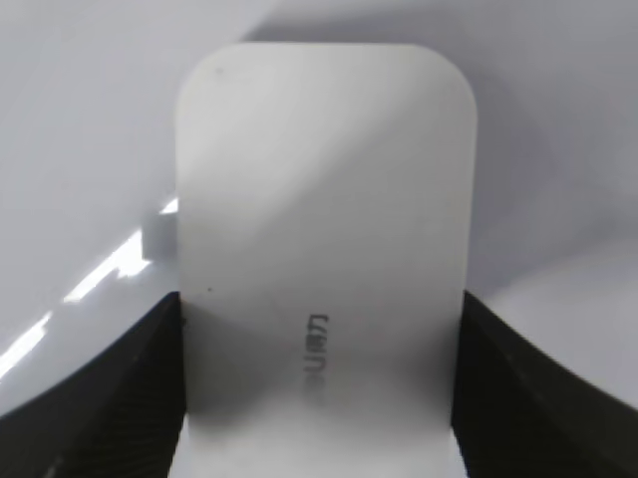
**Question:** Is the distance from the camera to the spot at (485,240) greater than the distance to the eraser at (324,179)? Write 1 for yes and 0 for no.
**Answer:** 1

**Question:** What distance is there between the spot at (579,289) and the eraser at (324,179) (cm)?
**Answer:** Approximately 9.4 cm.

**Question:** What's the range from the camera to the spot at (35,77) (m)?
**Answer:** About 0.126 m.

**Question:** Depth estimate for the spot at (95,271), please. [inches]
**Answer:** 5.4 in, roughly.

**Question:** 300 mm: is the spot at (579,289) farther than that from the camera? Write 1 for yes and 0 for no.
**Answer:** 0

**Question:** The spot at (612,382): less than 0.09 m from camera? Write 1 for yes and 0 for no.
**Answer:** 0

